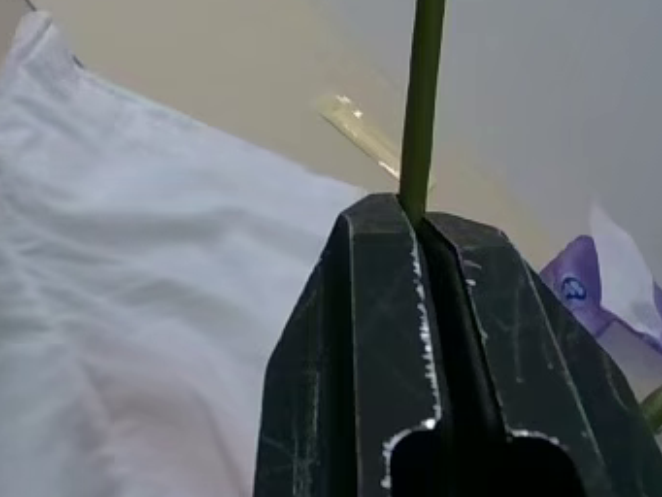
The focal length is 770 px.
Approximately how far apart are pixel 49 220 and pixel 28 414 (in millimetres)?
94

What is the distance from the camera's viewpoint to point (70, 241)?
313 mm

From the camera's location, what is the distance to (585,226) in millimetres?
663

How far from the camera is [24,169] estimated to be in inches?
12.75

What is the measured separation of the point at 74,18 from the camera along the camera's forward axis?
475mm

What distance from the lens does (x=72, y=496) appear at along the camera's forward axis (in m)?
0.237

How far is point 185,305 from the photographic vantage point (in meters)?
0.328

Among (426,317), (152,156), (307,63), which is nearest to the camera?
(426,317)

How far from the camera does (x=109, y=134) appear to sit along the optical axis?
39.4 centimetres

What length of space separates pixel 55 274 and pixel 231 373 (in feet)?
0.259

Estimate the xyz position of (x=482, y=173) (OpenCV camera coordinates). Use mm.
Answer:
(140, -70, 704)

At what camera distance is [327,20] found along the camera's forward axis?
771 mm

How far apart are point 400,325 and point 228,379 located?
0.253 m

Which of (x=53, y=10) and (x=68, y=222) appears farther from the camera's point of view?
(x=53, y=10)

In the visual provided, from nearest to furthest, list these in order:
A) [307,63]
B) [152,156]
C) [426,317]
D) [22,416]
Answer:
[426,317]
[22,416]
[152,156]
[307,63]

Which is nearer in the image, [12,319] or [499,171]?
[12,319]

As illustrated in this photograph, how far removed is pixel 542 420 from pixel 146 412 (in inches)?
9.17

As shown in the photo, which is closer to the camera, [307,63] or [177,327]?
[177,327]

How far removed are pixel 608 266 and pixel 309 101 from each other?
0.253m

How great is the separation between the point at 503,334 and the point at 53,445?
0.688 feet

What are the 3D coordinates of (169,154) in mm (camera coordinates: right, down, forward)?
(-87, -51, 414)

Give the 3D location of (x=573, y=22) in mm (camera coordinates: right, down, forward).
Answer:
(207, -194, 636)

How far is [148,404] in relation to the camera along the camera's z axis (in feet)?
0.911
